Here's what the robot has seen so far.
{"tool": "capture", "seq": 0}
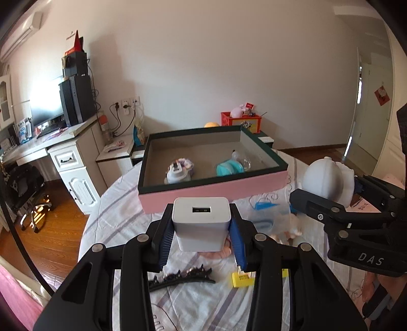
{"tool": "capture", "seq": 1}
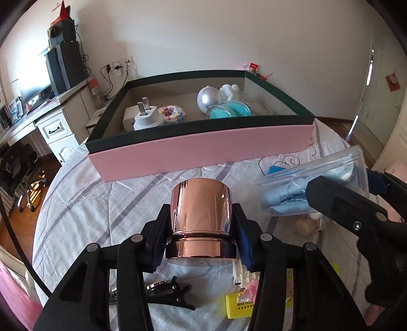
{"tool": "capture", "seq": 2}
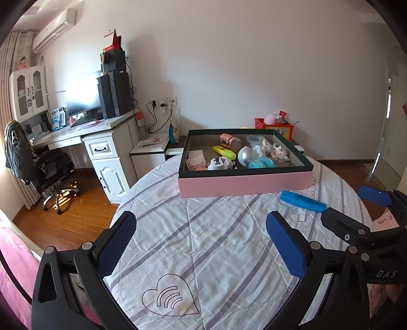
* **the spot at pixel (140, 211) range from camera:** 11 inches
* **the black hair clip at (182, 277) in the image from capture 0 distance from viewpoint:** 6 inches
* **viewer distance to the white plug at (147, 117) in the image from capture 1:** 6 inches
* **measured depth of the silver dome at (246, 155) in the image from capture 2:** 14 inches
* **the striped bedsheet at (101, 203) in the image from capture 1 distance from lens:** 6 inches
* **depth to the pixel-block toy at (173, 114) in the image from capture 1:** 9 inches
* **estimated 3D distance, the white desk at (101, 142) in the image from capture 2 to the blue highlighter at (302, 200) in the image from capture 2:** 46 inches
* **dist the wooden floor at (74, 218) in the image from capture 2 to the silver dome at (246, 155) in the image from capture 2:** 63 inches
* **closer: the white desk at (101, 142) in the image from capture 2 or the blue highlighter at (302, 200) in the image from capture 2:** The blue highlighter
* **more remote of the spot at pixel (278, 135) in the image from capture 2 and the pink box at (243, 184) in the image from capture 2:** The spot at pixel (278, 135) in the image from capture 2
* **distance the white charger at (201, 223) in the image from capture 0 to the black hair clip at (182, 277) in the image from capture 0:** 5 inches
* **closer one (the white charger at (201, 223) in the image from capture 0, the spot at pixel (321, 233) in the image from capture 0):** The white charger at (201, 223) in the image from capture 0
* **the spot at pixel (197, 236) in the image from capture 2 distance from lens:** 9 inches
